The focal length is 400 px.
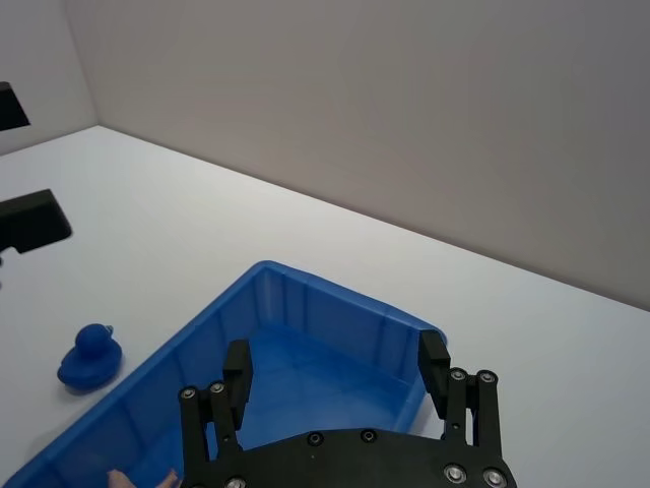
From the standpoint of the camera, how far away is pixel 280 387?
0.340 m

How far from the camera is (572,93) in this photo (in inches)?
14.65

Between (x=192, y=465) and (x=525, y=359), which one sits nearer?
(x=192, y=465)

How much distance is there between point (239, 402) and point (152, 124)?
689 millimetres

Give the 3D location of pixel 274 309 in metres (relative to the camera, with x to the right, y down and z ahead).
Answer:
(-0.047, 0.063, 0.388)

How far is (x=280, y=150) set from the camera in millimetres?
592

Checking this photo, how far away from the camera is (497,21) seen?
37.5 centimetres

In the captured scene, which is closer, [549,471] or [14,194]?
[549,471]

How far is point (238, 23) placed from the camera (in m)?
0.522

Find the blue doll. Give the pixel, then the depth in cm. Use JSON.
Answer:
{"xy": [89, 358], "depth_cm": 33.0}

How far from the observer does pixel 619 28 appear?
334 mm

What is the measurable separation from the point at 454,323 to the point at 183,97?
535mm

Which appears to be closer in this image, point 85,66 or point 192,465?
point 192,465

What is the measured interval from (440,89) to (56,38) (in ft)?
2.179

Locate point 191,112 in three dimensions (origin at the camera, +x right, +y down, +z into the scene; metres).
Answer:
(-0.215, -0.216, 0.650)

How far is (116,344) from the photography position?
352 millimetres

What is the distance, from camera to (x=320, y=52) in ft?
1.585

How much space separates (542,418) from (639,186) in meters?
0.240
